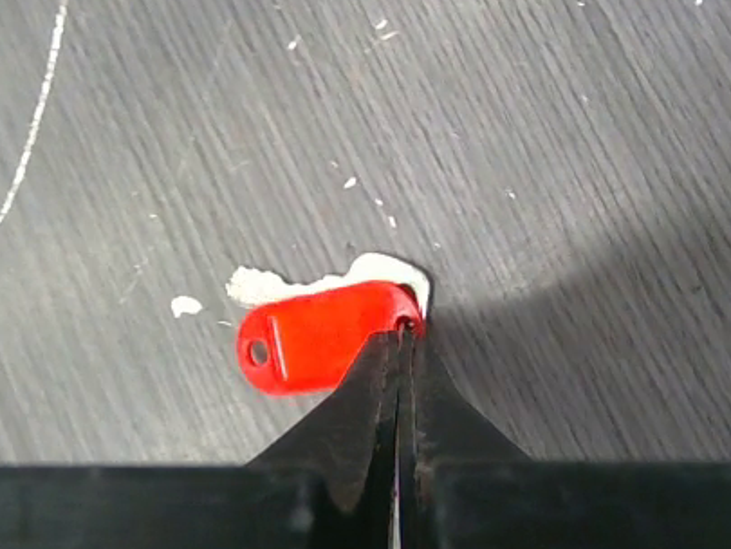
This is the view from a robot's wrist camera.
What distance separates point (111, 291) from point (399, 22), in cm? approx. 10.6 centimetres
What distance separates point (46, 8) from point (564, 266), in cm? approx. 15.5 centimetres
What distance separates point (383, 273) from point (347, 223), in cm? approx. 1.4 centimetres
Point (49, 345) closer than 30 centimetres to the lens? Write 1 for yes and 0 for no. 1
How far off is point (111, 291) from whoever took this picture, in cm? approx. 19.6 centimetres
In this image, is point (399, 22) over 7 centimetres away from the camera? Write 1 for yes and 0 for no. 1
